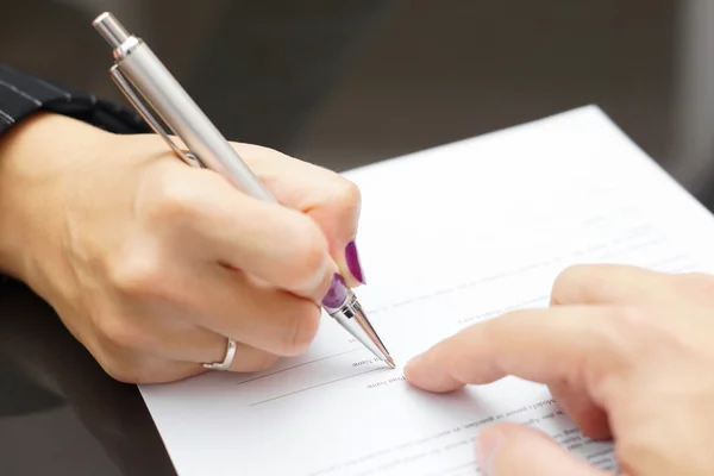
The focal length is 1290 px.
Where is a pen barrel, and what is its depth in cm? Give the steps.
Pixel: (188, 119)
Edges: (127, 52), (269, 201)
Size in the image = sqrt((269 - 127)^2 + (201 - 52)^2) = 206 px
Actual size ≈ 5.9 cm
Distance from the camera = focal length * actual size / size in the image = 1290 * 5.9 / 206 = 36.9 cm
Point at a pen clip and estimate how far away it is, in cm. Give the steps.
Pixel: (149, 116)
Edges: (110, 69), (199, 167)
Size in the image = sqrt((199 - 110)^2 + (167 - 69)^2) = 132 px
Actual size ≈ 3.9 cm
Distance from the camera = focal length * actual size / size in the image = 1290 * 3.9 / 132 = 38.1 cm
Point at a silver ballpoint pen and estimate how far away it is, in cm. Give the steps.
Pixel: (204, 144)
Edges: (96, 19), (393, 365)
Size in the image = sqrt((393 - 96)^2 + (365 - 19)^2) = 456 px
Actual size ≈ 13.1 cm
Distance from the camera = focal length * actual size / size in the image = 1290 * 13.1 / 456 = 37.1 cm
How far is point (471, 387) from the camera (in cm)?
39.6
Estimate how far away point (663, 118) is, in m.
0.53
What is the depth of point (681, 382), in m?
0.35
